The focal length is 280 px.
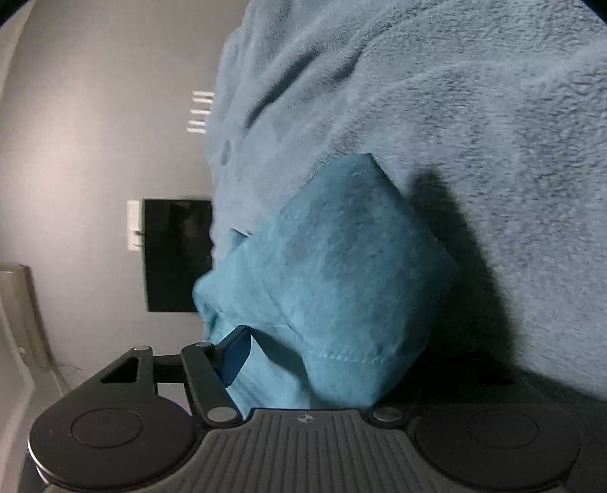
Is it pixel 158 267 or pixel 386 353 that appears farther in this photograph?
pixel 158 267

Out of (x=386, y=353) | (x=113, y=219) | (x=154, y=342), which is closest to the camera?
(x=386, y=353)

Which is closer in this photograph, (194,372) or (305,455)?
(305,455)

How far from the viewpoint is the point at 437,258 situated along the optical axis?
6.7 centimetres

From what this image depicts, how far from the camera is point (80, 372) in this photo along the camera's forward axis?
79.41 inches

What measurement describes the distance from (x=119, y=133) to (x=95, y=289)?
120.5 centimetres

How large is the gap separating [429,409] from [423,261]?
0.036 m

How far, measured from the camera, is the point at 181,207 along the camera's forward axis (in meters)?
1.670

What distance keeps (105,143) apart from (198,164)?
27.97 inches

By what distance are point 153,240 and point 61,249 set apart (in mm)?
889

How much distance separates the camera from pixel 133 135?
4.879 ft

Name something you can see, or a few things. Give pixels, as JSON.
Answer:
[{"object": "fleecy blanket", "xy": [475, 113]}]

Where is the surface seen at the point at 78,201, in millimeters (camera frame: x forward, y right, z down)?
(1529, -1607, -445)

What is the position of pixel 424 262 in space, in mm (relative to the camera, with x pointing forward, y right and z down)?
(66, 30, 0)

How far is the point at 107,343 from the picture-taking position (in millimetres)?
1997

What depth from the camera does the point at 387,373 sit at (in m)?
0.064

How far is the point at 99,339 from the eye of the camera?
1966mm

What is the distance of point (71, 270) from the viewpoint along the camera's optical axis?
168.5cm
